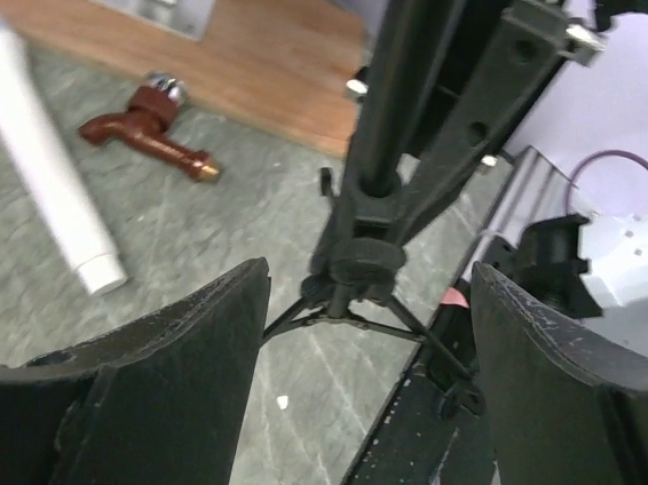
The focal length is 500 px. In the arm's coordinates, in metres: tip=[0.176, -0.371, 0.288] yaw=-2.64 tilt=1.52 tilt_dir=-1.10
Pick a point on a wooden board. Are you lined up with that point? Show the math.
Wooden board: at (270, 64)
Spot straight below the gripper: (369, 271)
Gap right in the image ≈ -0.008 m
Gap up in the image ≈ 0.352 m
Image right, in the arm's axes = (cos(yaw), sin(yaw)) = (cos(-2.64), sin(-2.64)) = (-0.877, -0.481)
Image up, in the arm's axes = (-sin(yaw), cos(yaw)) = (0.481, -0.877)
Move = gap right · image right + gap up · image up = -0.008 · (-0.877, -0.481) + 0.352 · (0.481, -0.877) = (0.176, -0.305) m
Target = tip + move = (0.176, -0.371) + (0.176, -0.305) = (0.352, -0.676) m
Length of the move = √(0.176² + (-0.305)²) = 0.352 m
Lined up (within 0.02 m)? 0.352 ≥ 0.02, so no
